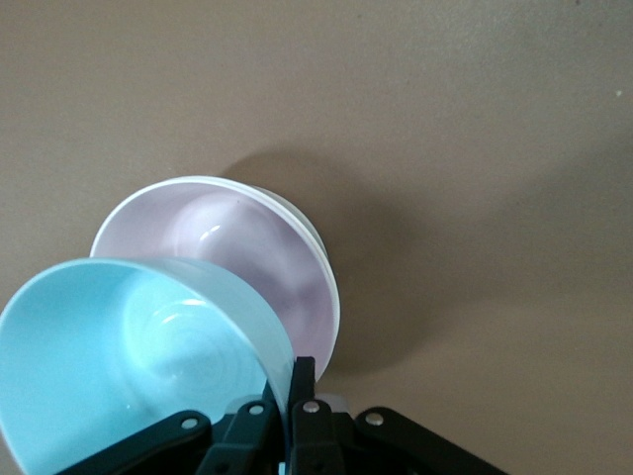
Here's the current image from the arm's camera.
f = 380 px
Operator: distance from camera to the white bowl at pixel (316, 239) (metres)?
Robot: about 0.198 metres
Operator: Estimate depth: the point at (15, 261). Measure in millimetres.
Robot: about 244 millimetres
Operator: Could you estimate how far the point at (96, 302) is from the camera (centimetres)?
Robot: about 15.7 centimetres
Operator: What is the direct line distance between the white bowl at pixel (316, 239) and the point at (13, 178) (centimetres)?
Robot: about 18.8 centimetres
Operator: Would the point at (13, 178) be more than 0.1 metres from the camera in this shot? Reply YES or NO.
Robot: YES
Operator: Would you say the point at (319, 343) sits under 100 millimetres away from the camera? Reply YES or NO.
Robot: NO
